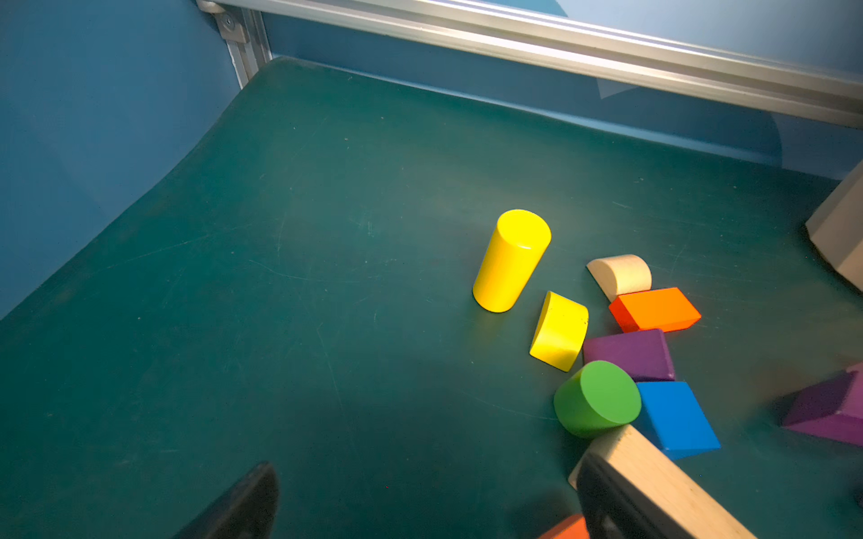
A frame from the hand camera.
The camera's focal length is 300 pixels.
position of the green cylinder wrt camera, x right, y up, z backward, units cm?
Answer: (8.2, -4.7, -14.3)
